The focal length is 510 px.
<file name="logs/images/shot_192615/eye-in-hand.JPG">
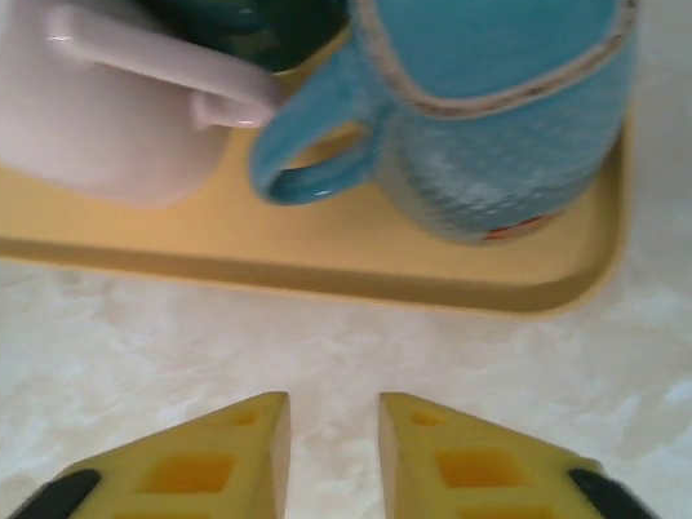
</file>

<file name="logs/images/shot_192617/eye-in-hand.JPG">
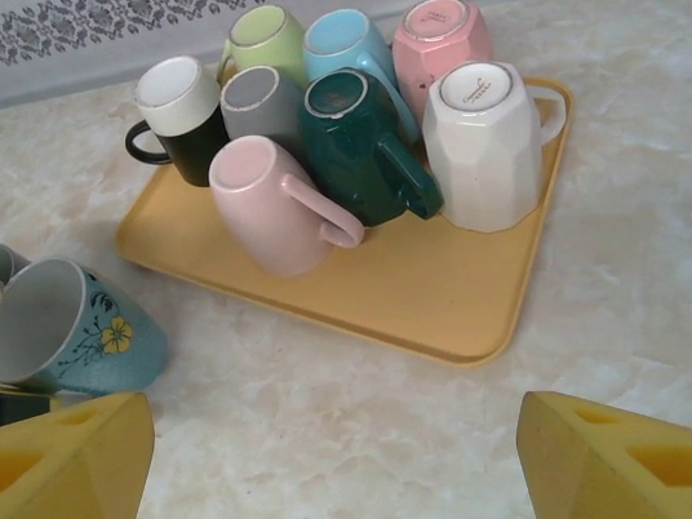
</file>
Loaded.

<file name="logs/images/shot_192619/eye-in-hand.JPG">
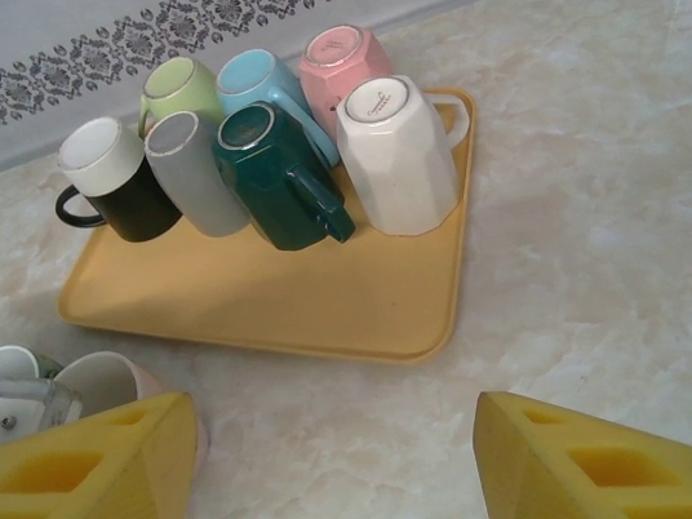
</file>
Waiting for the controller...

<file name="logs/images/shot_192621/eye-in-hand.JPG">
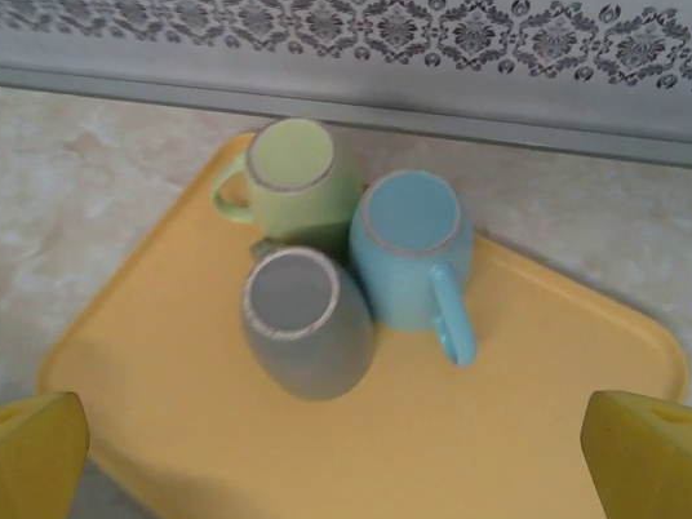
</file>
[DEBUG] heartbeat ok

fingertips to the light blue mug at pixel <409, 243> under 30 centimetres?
Yes.
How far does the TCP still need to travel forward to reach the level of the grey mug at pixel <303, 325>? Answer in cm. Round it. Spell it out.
Fourteen centimetres.
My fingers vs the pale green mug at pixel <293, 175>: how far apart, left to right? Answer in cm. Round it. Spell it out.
Left by two centimetres.
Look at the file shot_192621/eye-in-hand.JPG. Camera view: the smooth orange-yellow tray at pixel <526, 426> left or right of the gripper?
Right.
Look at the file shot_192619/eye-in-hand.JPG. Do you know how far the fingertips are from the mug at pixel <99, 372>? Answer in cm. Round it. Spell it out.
Twenty-nine centimetres.
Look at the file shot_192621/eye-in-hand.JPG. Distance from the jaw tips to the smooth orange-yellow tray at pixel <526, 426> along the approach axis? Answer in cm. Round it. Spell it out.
Sixteen centimetres.
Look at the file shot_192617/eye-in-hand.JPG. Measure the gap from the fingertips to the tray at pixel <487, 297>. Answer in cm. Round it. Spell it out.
Twenty-nine centimetres.
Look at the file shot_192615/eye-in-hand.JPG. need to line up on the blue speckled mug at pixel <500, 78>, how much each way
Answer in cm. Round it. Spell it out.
Right by three centimetres, up by six centimetres.
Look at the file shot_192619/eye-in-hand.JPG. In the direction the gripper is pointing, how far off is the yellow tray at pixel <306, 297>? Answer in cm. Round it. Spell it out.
Twenty-eight centimetres.
